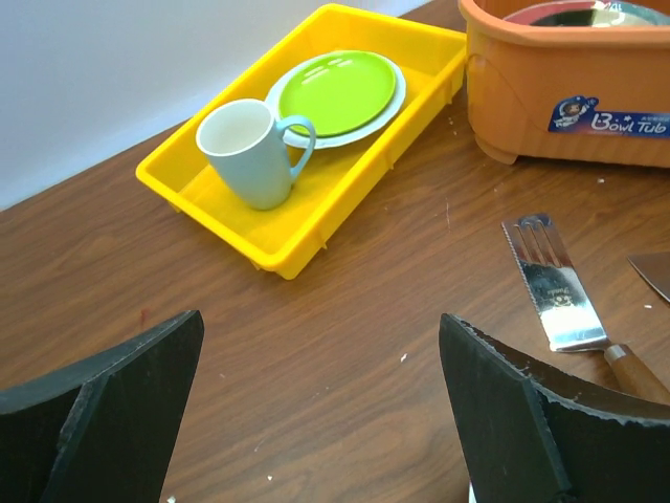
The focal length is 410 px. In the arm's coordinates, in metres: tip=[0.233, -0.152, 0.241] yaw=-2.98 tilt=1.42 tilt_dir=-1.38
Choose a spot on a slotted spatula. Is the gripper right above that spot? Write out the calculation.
Slotted spatula: pixel (573, 327)
Spot straight below the gripper: (389, 432)
Gap right in the picture ≈ 0.165 m
Gap up in the picture ≈ 0.076 m
Picture right, in the arm's axes = (cos(yaw), sin(yaw)) = (cos(-2.98), sin(-2.98)) = (-0.987, -0.161)
Picture up, in the arm's axes = (-sin(yaw), cos(yaw)) = (0.161, -0.987)
Move = gap right * picture right + gap up * picture up = 0.165 * (-0.987, -0.161) + 0.076 * (0.161, -0.987) = (-0.151, -0.102) m
Target = tip + move = (0.233, -0.152) + (-0.151, -0.102) = (0.082, -0.254) m
Distance to move = sqrt((-0.151)^2 + (-0.102)^2) = 0.182 m
Lined up (within 0.02 m)? 0.182 >= 0.02, so no
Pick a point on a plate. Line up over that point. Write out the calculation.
Plate: pixel (342, 89)
Spot straight below the gripper: (389, 432)
Gap right in the picture ≈ -0.023 m
Gap up in the picture ≈ 0.391 m
Picture right, in the arm's axes = (cos(yaw), sin(yaw)) = (cos(-2.98), sin(-2.98)) = (-0.987, -0.161)
Picture up, in the arm's axes = (-sin(yaw), cos(yaw)) = (0.161, -0.987)
Move = gap right * picture right + gap up * picture up = -0.023 * (-0.987, -0.161) + 0.391 * (0.161, -0.987) = (0.086, -0.382) m
Target = tip + move = (0.233, -0.152) + (0.086, -0.382) = (0.319, -0.534) m
Distance to move = sqrt(0.086^2 + (-0.382)^2) = 0.392 m
Already lined up (within 0.02 m)? 0.392 >= 0.02, so no
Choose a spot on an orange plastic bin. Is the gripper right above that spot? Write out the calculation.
Orange plastic bin: pixel (531, 73)
Spot straight below the gripper: (389, 432)
Gap right in the picture ≈ 0.152 m
Gap up in the picture ≈ 0.246 m
Picture right, in the arm's axes = (cos(yaw), sin(yaw)) = (cos(-2.98), sin(-2.98)) = (-0.987, -0.161)
Picture up, in the arm's axes = (-sin(yaw), cos(yaw)) = (0.161, -0.987)
Move = gap right * picture right + gap up * picture up = 0.152 * (-0.987, -0.161) + 0.246 * (0.161, -0.987) = (-0.110, -0.267) m
Target = tip + move = (0.233, -0.152) + (-0.110, -0.267) = (0.123, -0.419) m
Distance to move = sqrt((-0.110)^2 + (-0.267)^2) = 0.289 m
Lined up (within 0.02 m)? 0.289 >= 0.02, so no
